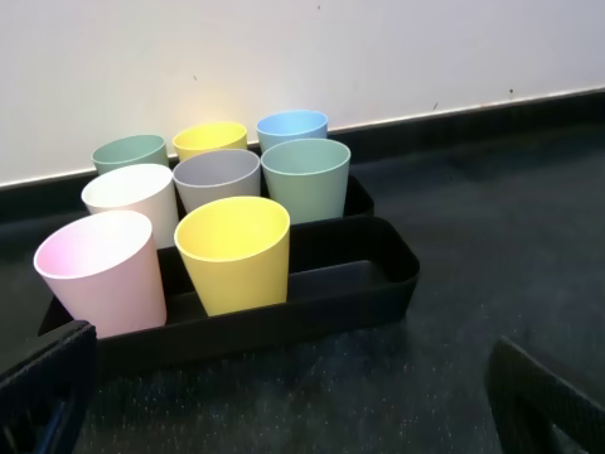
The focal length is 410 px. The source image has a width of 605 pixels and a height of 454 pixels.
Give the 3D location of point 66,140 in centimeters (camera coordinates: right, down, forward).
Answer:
(-29.0, -10.6, 47.8)

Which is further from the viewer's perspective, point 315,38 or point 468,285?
point 315,38

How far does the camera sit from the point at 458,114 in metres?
0.552

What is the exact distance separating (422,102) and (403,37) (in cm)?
8.8

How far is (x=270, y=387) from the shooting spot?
267 mm

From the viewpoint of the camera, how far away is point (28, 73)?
1.423 ft

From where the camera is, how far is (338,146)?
0.397m

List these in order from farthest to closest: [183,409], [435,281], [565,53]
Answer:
[565,53] → [435,281] → [183,409]

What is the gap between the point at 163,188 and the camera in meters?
0.345

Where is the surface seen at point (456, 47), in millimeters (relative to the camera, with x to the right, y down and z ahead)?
(187, -219, 511)

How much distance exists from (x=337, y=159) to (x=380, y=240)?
92mm

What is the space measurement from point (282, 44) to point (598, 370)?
0.421 m

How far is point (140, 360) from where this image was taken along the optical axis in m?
0.272

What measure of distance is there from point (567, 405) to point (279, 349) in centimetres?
23.4

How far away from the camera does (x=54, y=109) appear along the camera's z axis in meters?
0.458

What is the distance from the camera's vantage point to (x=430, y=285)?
0.341 meters

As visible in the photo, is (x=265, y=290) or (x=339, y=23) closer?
(x=265, y=290)

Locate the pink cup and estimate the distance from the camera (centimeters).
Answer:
(103, 273), 24.1 centimeters
